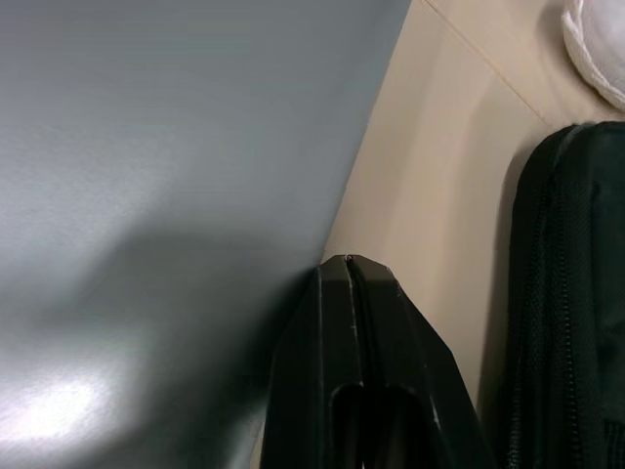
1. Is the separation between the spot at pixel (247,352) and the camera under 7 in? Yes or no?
yes
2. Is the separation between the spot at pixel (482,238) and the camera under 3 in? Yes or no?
no
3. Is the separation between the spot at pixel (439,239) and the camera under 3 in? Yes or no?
no
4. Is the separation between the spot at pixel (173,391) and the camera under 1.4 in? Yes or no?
no
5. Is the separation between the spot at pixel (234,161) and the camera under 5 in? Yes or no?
yes
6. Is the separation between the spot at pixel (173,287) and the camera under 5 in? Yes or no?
yes
